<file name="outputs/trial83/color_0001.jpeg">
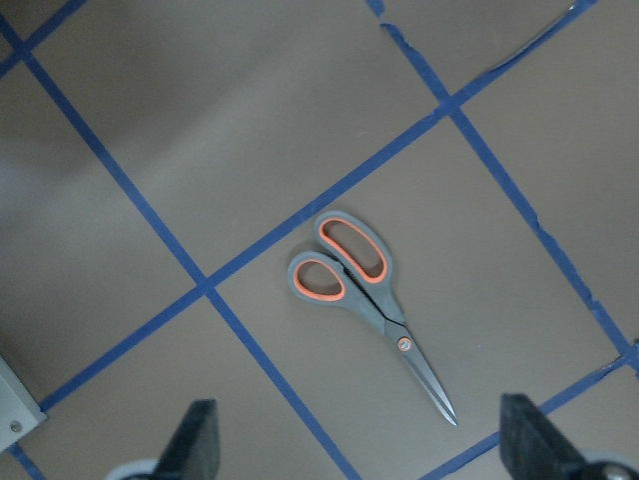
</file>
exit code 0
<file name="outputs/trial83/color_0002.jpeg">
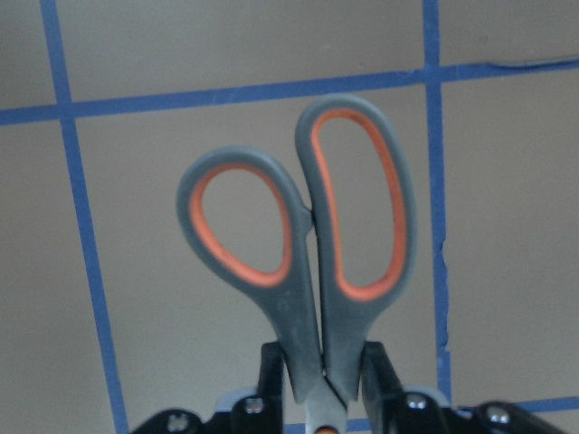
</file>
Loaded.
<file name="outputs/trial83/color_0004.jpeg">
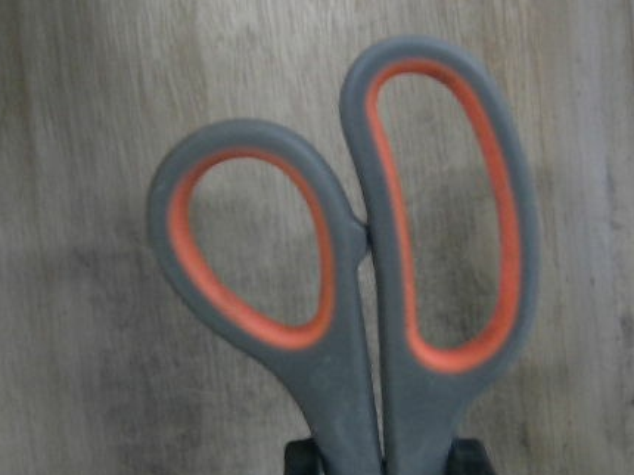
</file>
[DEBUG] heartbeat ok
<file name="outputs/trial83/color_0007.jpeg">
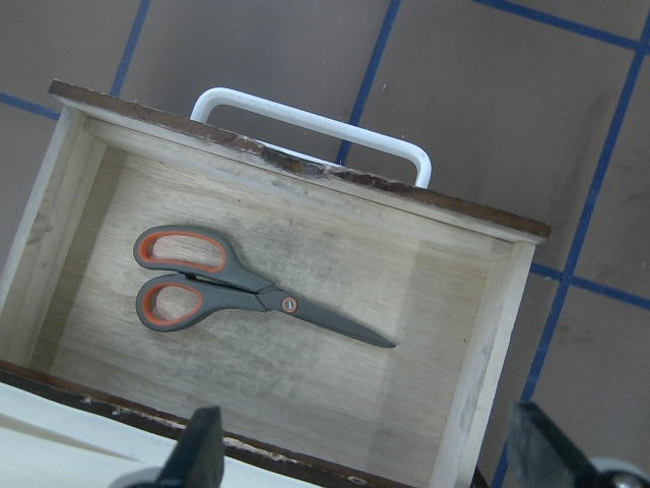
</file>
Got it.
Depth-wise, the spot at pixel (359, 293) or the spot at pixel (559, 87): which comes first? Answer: The spot at pixel (359, 293)
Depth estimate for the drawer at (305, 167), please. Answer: 0.305 m
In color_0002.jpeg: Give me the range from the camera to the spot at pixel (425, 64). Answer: 0.267 m
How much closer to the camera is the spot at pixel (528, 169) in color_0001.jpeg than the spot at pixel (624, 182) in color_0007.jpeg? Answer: 0.107 m
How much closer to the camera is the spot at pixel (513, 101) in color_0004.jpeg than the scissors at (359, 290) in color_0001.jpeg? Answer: 0.153 m
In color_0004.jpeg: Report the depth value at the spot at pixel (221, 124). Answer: 0.145 m
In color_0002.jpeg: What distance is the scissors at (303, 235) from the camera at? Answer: 0.140 m
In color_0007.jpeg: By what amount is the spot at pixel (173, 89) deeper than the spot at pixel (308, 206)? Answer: 0.124 m
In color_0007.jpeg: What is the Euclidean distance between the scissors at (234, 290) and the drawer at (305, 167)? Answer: 0.102 m
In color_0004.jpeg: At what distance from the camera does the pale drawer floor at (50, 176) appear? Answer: 0.203 m
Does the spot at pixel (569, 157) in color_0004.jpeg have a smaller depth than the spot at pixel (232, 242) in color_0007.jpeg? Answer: Yes
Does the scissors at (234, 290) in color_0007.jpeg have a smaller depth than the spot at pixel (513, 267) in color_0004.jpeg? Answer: No
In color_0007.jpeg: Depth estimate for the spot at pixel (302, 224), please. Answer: 0.350 m
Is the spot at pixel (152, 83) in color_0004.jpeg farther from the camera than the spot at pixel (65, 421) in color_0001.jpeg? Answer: No
